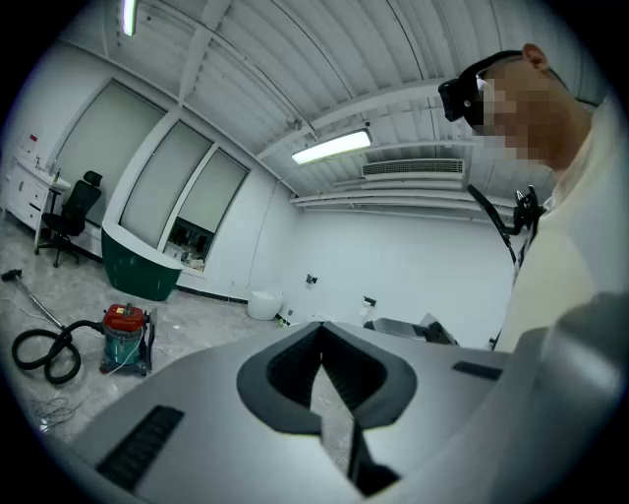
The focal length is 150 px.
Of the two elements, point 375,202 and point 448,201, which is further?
point 375,202

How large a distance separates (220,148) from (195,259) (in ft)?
6.705

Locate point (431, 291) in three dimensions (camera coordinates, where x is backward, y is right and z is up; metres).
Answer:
(-1.573, 1.430, -0.515)

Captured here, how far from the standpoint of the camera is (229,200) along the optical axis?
8.196ft

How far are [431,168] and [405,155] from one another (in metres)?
0.397

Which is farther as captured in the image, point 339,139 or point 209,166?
point 209,166

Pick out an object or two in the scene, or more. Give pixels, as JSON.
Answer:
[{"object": "vacuum cleaner", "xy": [124, 340]}]

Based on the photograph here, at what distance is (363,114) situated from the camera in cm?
126.8

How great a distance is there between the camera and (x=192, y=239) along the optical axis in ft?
7.089

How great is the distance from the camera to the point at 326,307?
2.319m

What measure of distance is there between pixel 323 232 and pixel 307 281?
996 millimetres

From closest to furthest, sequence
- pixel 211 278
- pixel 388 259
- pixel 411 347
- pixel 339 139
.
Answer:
pixel 411 347, pixel 339 139, pixel 388 259, pixel 211 278

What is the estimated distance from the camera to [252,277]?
2.906 meters

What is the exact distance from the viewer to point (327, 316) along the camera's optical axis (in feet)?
6.914

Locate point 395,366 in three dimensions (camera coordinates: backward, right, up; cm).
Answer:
(-5.6, 3.7, -5.5)

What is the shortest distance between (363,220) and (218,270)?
2744 mm

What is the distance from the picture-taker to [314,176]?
2721 millimetres

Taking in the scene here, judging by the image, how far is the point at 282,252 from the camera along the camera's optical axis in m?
3.360
